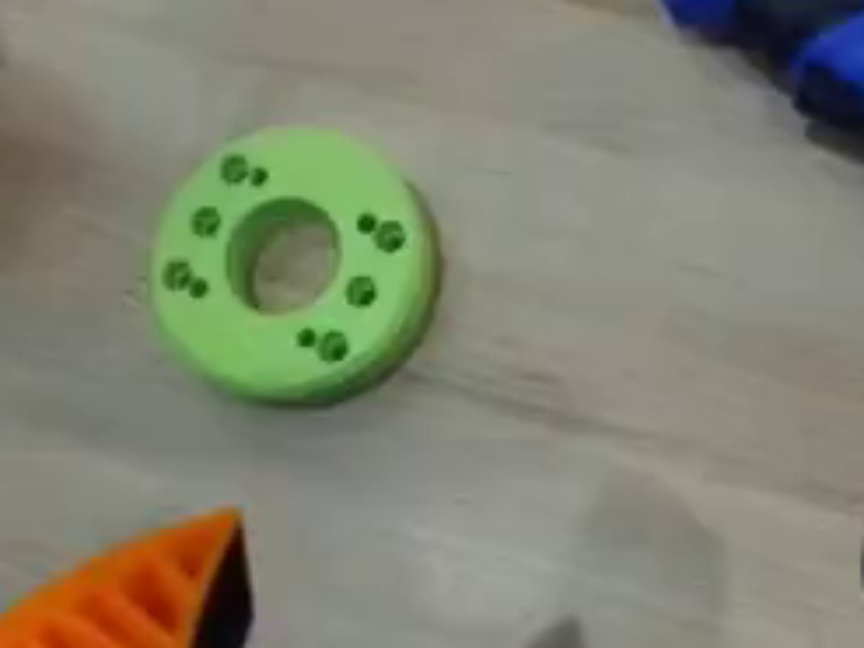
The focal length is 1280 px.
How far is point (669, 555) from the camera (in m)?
0.39
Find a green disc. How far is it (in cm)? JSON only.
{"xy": [281, 176], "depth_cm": 40.8}
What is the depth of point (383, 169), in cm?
40.3
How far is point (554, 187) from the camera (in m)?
0.41
